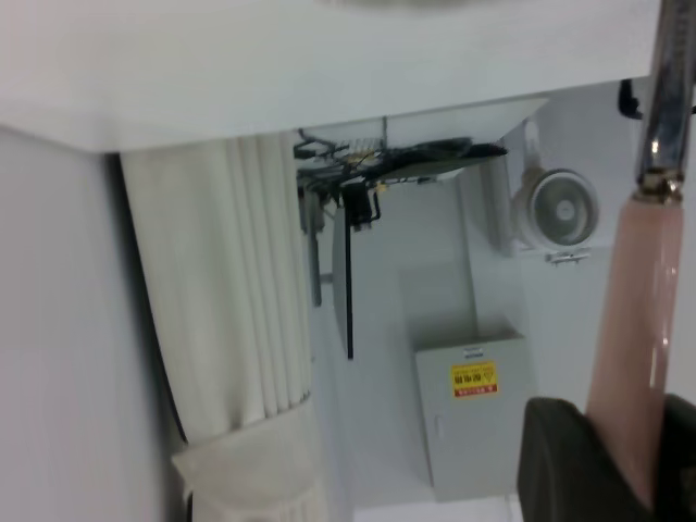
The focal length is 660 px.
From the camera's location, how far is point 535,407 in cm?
12.1

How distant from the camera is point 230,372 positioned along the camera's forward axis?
75.2 centimetres

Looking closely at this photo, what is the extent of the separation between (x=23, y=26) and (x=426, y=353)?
2.838 meters

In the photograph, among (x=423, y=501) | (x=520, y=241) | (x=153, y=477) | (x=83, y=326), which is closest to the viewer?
(x=83, y=326)

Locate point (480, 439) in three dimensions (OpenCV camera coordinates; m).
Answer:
(0.636, 0.800, 3.065)

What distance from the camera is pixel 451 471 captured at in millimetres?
3082

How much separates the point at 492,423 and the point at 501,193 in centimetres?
106.7

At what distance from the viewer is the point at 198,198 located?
725 mm

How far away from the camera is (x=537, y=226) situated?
2.350 metres

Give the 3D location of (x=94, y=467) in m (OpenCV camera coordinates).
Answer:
(-0.223, 0.180, 0.600)

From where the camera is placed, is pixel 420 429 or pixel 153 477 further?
pixel 420 429

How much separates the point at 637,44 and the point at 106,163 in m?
0.533

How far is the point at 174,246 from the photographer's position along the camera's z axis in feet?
2.387

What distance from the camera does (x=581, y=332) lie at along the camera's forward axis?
3.014 meters

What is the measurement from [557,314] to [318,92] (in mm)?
2694

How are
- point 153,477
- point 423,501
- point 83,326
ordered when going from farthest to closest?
point 423,501 → point 153,477 → point 83,326

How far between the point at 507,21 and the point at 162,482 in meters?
0.612

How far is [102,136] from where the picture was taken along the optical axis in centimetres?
59.8

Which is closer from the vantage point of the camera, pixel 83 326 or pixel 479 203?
pixel 83 326

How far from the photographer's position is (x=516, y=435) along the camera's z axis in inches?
120.28

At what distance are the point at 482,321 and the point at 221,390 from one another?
7.953 feet

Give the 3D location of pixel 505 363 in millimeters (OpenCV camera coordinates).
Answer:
(747, 446, 3042)

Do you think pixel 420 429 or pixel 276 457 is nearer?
pixel 276 457
